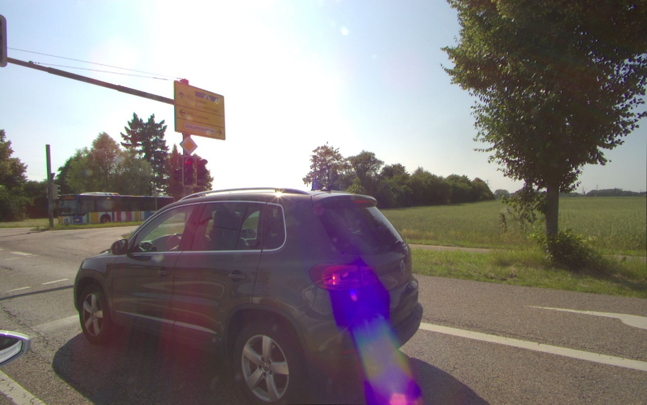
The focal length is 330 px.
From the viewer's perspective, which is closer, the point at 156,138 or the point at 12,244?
the point at 12,244

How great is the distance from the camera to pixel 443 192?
6161cm

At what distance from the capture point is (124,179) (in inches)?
1810

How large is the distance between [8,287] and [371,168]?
142 ft

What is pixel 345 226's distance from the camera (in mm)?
2604

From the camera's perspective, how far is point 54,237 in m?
18.5

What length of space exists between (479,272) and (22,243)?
725 inches

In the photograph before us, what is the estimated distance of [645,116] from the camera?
7542 mm

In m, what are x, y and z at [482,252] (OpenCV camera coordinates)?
(5.60, 1.48, 11.72)

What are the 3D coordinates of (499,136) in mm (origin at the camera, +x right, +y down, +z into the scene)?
(4589, -1818, 8648)

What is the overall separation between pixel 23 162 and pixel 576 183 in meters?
54.6

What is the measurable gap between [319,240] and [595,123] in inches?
315

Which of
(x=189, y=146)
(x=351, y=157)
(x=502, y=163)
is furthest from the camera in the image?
(x=351, y=157)

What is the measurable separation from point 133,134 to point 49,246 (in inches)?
2086

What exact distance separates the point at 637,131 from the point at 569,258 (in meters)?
3.11

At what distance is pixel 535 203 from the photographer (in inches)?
328

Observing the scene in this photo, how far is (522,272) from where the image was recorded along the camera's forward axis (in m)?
7.56

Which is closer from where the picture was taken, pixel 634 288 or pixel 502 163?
pixel 634 288

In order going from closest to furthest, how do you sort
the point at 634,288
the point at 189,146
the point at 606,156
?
the point at 634,288 → the point at 606,156 → the point at 189,146

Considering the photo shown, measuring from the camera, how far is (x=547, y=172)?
26.1 ft

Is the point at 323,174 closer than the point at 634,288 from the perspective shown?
No

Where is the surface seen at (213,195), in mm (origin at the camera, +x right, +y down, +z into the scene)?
(-1123, -131, 3379)

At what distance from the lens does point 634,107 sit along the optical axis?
25.7ft
